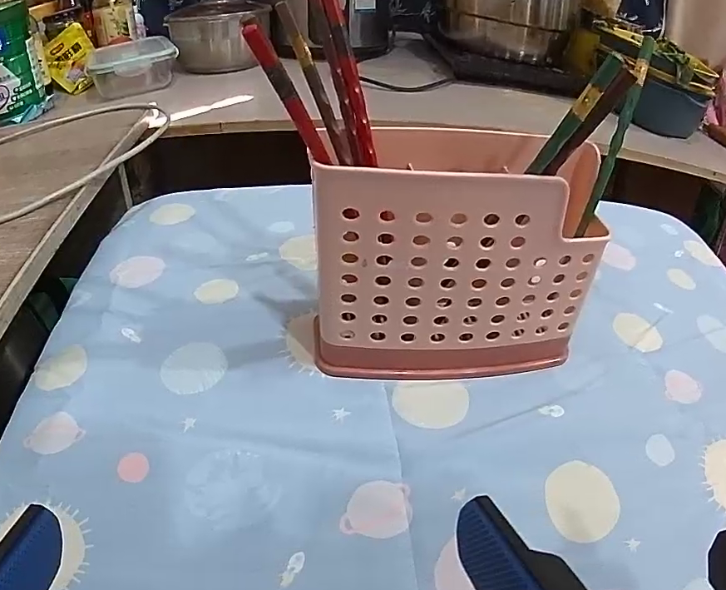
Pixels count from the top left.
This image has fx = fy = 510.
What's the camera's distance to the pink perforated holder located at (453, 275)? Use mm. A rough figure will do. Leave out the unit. 290
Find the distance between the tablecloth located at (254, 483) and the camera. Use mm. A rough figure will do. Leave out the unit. 266
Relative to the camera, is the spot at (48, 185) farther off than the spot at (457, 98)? No
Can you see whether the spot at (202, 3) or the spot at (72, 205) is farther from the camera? spot at (202, 3)
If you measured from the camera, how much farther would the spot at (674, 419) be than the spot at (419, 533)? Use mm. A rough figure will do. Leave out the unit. 67
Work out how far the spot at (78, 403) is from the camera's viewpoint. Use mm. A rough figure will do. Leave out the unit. 298
